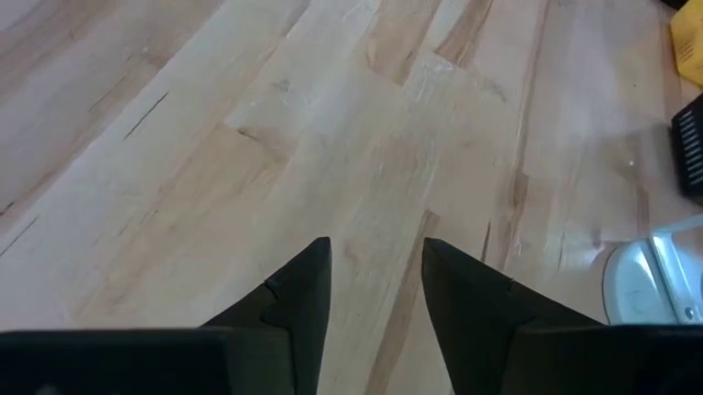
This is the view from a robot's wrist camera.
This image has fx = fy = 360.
Question: Depth ordering question: pixel (465,365) in front of pixel (438,184) relative to the camera?
Answer: yes

Question: How far is pixel (681,363) from where the picture was taken? (in cm) Round it. Digits only.
Answer: 4

Question: Which lies at a shorter distance from the camera: pixel (514,320) or pixel (254,106)?
Answer: pixel (514,320)

Question: Kindly provide the distance between pixel (514,320) and pixel (438,184). (in cm) Round it. Digits only.
Answer: 17

